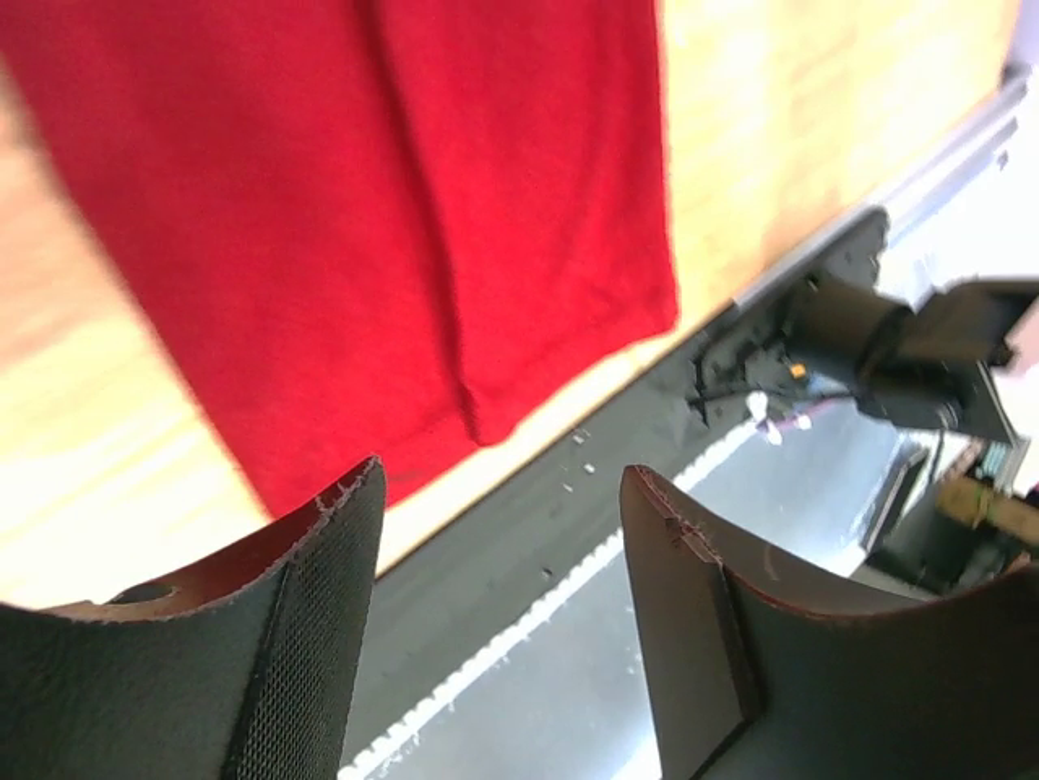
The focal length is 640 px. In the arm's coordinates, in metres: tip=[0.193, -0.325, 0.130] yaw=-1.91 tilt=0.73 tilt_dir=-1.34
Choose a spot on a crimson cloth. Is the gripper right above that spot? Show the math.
Crimson cloth: at (377, 215)
Spot straight below the gripper: (317, 321)
Offset right in the image ~ 0.026 m
Offset up in the image ~ 0.034 m
Image right, in the arm's axes = (cos(yaw), sin(yaw)) = (cos(-1.91), sin(-1.91)) = (-0.333, -0.943)
Image up, in the arm's axes = (-sin(yaw), cos(yaw)) = (0.943, -0.333)
Move = offset right * image right + offset up * image up = 0.026 * (-0.333, -0.943) + 0.034 * (0.943, -0.333) = (0.023, -0.036) m
New position = tip + move = (0.193, -0.325) + (0.023, -0.036) = (0.216, -0.361) m
Distance to move = sqrt(0.023**2 + (-0.036)**2) = 0.043 m
Lined up (within 0.02 m)? 0.043 >= 0.02, so no
